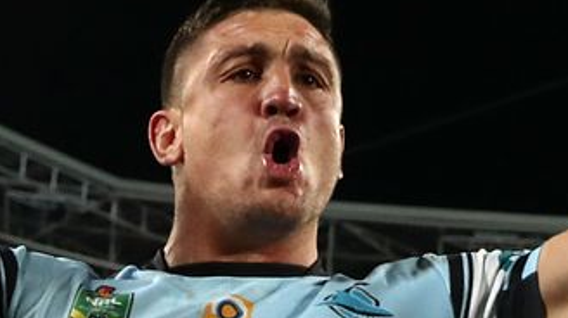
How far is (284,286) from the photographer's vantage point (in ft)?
8.29

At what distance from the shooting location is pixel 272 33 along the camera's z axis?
280 centimetres

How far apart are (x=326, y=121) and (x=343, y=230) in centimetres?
2216

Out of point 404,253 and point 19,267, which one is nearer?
point 19,267

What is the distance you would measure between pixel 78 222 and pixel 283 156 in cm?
2182

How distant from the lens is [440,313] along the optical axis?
244 cm

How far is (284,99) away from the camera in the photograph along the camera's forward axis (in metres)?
2.68

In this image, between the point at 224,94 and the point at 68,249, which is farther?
the point at 68,249

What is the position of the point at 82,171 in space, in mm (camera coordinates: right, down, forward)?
(-2835, 182, 21324)

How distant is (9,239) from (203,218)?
2101cm

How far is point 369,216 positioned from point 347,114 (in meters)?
7.07

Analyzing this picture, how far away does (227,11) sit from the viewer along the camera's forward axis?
2886 mm

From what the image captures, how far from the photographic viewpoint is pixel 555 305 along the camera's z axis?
7.65ft

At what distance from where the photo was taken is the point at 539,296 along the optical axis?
92.5 inches

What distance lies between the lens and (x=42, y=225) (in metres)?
23.8

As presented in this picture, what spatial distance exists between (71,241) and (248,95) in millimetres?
22685

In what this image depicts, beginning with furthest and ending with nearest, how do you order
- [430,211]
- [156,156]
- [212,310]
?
[430,211], [156,156], [212,310]

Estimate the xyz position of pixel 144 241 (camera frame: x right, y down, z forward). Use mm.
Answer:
(-2296, 1354, 25021)

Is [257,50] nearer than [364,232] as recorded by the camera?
Yes

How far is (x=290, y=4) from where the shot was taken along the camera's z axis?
290 centimetres

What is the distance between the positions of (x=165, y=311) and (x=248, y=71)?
1.73 ft

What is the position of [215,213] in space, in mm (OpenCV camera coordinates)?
(-121, 96, 2678)

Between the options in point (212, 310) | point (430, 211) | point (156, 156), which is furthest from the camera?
point (430, 211)
